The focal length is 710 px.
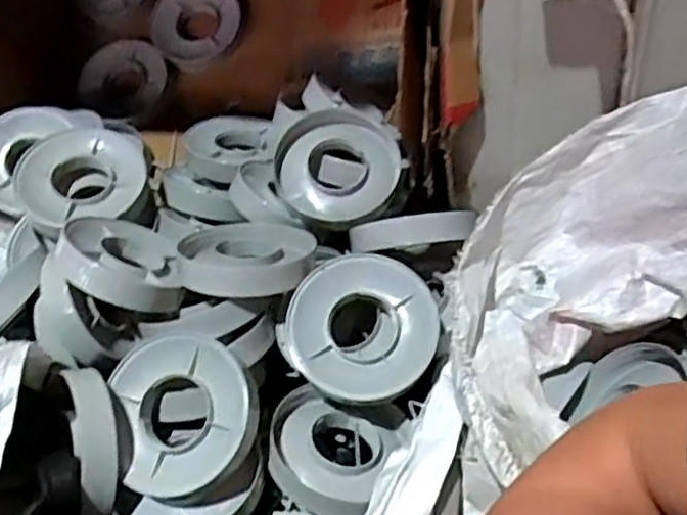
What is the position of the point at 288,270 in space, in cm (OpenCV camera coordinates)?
(-6.0, 1.4, 76.9)

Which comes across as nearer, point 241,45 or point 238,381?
point 238,381

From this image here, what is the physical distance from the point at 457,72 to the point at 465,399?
1.488 ft

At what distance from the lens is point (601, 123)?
72.0 centimetres

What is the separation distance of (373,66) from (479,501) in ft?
2.46

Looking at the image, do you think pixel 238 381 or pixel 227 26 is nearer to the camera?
pixel 238 381

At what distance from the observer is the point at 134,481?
67.9 cm

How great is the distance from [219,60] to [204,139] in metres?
0.27

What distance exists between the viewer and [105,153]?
36.82 inches

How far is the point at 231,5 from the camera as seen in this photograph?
1.27 metres

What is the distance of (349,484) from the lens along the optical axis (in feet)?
2.33

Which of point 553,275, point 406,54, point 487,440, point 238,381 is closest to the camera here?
point 487,440

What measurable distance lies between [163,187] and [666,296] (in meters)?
0.65

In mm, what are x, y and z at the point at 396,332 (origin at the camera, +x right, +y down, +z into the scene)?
(56, 80, 754)

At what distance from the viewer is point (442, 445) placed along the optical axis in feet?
2.28

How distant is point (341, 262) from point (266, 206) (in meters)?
0.18

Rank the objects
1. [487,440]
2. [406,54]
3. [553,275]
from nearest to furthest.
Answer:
[487,440], [553,275], [406,54]

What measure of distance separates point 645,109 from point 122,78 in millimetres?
923

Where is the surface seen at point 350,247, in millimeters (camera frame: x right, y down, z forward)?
(8, -13, 916)

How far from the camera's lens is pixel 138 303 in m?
0.76

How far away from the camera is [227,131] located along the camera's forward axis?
3.692 ft

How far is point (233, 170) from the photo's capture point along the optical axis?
104.2 cm

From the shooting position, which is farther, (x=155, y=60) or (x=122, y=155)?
(x=155, y=60)
